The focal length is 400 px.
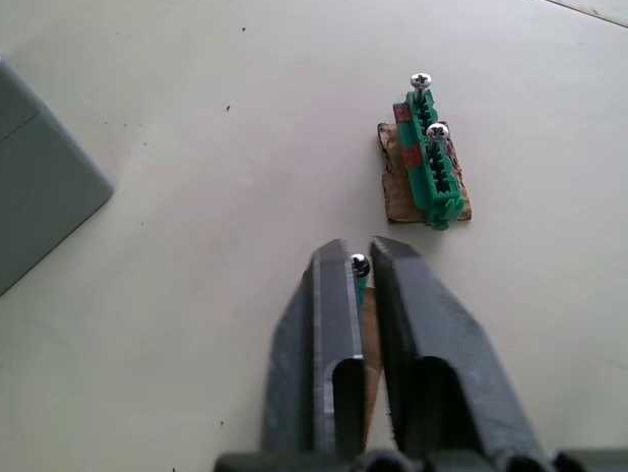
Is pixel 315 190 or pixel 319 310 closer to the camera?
pixel 319 310

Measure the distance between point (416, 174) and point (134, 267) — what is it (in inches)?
3.81

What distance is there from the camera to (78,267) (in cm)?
13.2

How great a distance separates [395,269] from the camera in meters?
0.08

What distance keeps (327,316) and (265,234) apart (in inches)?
2.75

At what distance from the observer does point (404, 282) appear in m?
0.07

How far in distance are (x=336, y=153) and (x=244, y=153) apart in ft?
0.11

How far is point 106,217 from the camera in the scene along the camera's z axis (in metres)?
0.14

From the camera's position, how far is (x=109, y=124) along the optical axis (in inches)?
6.25

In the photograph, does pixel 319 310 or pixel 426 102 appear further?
pixel 426 102

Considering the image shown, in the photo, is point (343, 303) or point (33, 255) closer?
point (343, 303)

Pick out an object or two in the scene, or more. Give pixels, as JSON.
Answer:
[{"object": "small screw", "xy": [360, 266]}]

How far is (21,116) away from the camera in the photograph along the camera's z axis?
0.346ft

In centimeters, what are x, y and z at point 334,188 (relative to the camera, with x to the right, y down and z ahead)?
(0.7, -1.7, 14.2)

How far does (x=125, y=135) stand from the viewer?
0.512ft

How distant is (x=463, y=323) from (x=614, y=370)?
0.227ft

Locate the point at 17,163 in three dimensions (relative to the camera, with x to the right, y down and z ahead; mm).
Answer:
(-84, -21, 111)

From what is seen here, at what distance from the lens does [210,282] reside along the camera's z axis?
12.7 cm
